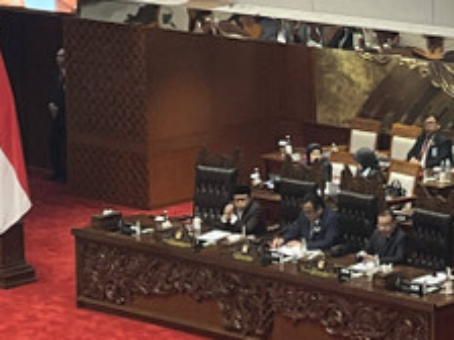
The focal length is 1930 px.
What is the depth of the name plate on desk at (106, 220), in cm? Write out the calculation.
Edges: (90, 220), (122, 220)
Real size ≈ 23.8 cm
Size in pixels = 122 − 90 = 32 px
Depth = focal length × real size / size in pixels = 1930 × 23.8 / 32 = 1435.4 cm
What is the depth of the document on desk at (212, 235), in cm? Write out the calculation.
Edges: (203, 242), (229, 231)
Real size ≈ 20.8 cm
Size in pixels = √((229 − 203)² + (242 − 231)²) = 28 px
Depth = focal length × real size / size in pixels = 1930 × 20.8 / 28 = 1433.7 cm
